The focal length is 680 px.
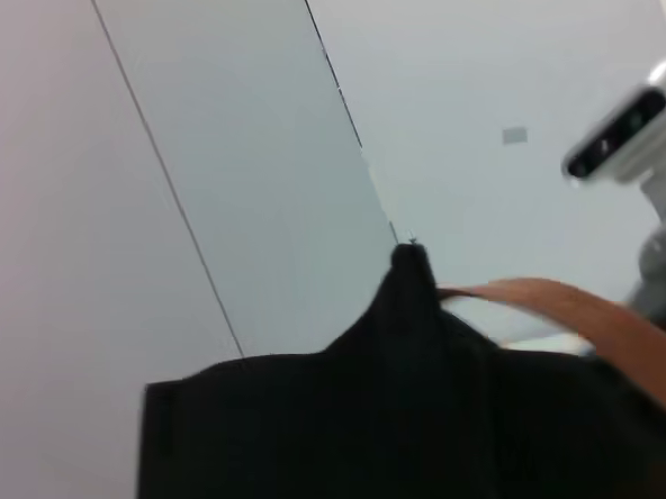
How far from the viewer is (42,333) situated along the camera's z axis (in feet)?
1.57

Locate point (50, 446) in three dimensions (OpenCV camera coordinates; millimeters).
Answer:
(-192, 134, 465)

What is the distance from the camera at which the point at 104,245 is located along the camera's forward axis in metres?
0.54

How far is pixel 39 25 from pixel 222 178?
21.4cm

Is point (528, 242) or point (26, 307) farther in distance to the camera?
point (528, 242)

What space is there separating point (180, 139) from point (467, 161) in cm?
41.7

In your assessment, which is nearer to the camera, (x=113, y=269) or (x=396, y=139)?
(x=113, y=269)

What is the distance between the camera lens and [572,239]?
89.3 cm

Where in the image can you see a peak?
(412,271)

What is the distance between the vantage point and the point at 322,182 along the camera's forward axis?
846mm

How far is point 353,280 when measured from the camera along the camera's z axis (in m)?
0.86

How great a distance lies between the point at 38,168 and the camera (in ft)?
1.67

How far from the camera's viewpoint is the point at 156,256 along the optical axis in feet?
1.92

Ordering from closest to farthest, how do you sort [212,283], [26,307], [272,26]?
[26,307], [212,283], [272,26]

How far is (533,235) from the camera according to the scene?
0.91 m

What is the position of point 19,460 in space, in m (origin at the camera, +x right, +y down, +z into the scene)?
(-0.204, 0.137, 0.446)

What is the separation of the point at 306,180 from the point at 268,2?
0.23 metres

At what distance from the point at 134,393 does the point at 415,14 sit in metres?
0.61
